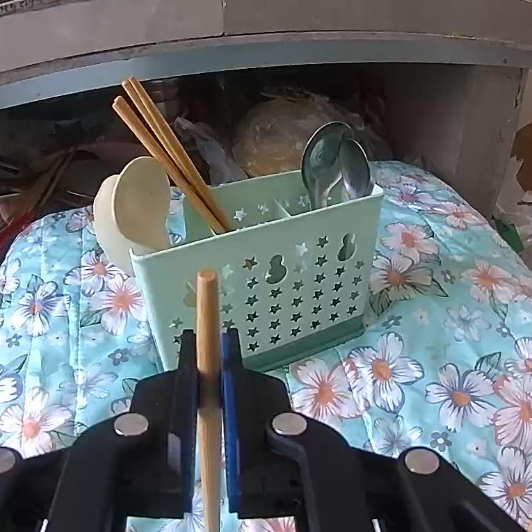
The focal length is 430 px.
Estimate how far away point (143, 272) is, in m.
0.255
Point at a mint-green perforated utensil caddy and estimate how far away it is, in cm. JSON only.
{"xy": [294, 264], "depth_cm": 29.3}
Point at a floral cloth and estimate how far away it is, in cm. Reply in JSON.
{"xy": [464, 361], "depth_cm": 31.7}
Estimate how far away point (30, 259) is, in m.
0.466
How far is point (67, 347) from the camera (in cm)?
36.2
